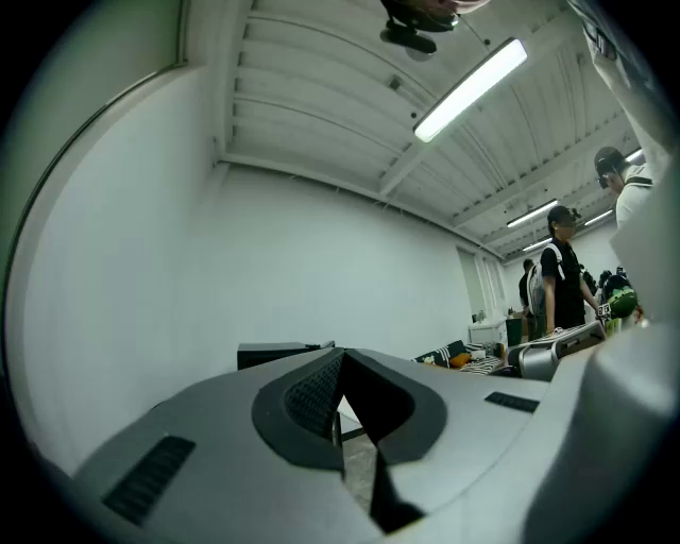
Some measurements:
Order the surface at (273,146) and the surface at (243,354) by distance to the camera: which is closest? surface at (243,354)
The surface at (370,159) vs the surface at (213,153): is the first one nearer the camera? No.
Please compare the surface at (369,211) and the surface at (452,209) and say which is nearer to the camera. surface at (369,211)
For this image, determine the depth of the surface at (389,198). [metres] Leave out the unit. 2.04
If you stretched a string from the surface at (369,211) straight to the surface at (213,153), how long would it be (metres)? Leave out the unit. 1.88
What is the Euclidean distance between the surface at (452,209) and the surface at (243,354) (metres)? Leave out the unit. 3.48
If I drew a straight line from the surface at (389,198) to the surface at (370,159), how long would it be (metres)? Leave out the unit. 0.58
